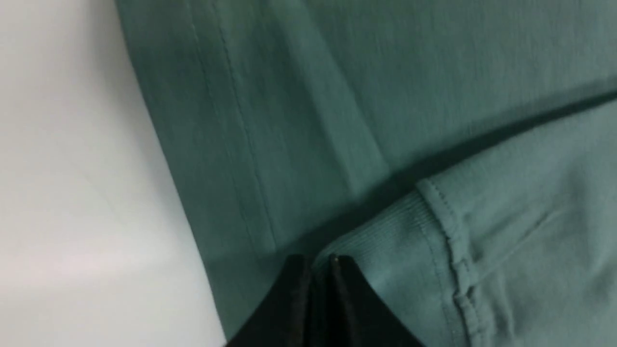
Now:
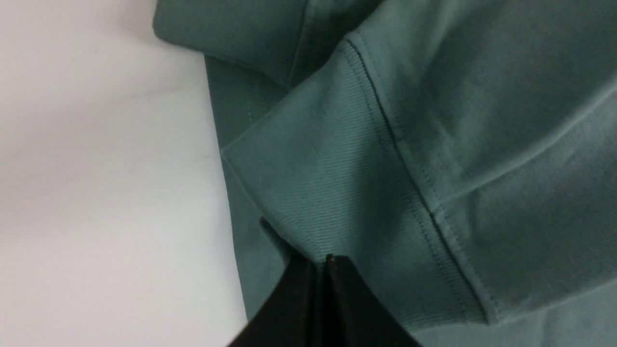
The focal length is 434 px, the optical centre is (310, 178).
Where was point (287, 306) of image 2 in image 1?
on the gripper
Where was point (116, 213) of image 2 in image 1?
out of view
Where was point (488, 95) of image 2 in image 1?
out of view
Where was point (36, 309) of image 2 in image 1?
out of view
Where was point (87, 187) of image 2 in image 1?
out of view
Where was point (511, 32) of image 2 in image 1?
out of view
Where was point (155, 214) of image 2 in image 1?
out of view
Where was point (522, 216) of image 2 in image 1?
out of view
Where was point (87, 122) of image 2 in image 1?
out of view
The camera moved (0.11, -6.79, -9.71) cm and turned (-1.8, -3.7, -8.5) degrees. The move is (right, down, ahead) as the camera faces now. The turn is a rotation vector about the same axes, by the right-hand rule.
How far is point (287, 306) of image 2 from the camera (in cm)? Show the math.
Same point in image 1: it moves with the camera, so can't triangulate
Depth by eye ≈ 8.8 cm
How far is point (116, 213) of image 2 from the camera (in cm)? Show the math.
Same point in image 1: out of view, so can't triangulate
Depth by eye ≈ 19.8 cm
